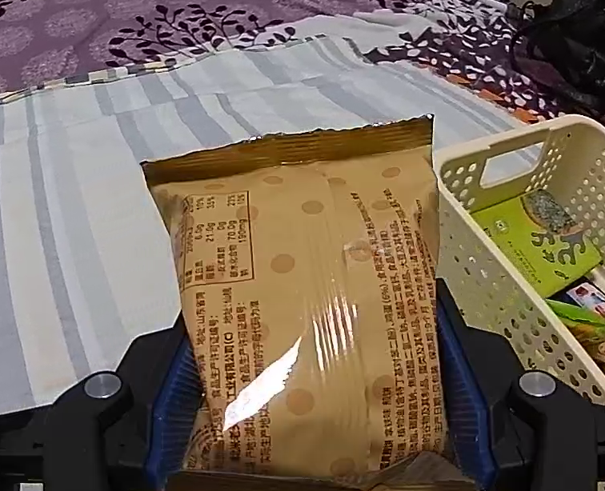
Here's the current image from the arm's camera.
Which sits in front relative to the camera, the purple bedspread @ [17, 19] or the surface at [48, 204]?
Of the purple bedspread @ [17, 19] and the surface at [48, 204], the shallower in depth is the surface at [48, 204].
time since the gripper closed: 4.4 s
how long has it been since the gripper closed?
it's been 4.4 s since the gripper closed.
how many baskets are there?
there is one basket.
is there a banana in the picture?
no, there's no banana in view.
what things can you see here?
snack packet, plastic basket with packets, striped cloth, patterned purple fabric, gripper
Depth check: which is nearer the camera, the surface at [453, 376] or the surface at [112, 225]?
Depth-wise, of the surface at [453, 376] and the surface at [112, 225], the nearer is the surface at [453, 376].
